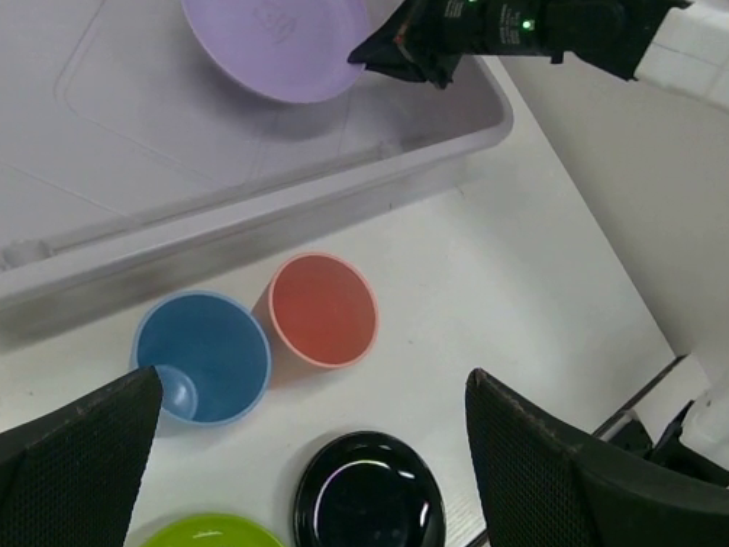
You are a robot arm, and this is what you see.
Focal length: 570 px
> Along the gripper's pointing axis, does a displacement of 4 cm bring the fingertips beyond the plane level with the black plate at (x=368, y=511)?
nope
> If the blue cup at (x=207, y=350) were picked up and set down at the black plate at (x=368, y=511), which way would it have moved across the image: left or right?
right
> Looking at this image, if the gripper moves 34 cm forward, will the fingertips stop short of the coral-red cup at (x=313, y=311)?
nope
> Say whether the black plate at (x=368, y=511) appears up or down from the blue cup at (x=207, y=350) in the image.
down
> Using the black plate at (x=368, y=511) as the origin, is the coral-red cup at (x=313, y=311) up or down along the image's vertical axis?
up
